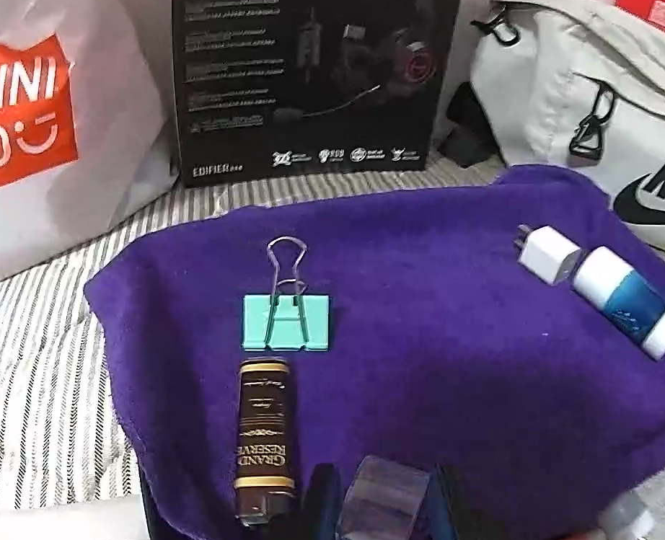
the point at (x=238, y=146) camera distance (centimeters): 33.6
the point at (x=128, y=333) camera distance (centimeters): 18.3
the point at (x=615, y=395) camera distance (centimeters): 19.8
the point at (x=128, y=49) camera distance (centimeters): 23.9
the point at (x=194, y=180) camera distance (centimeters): 34.4
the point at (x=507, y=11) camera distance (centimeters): 33.8
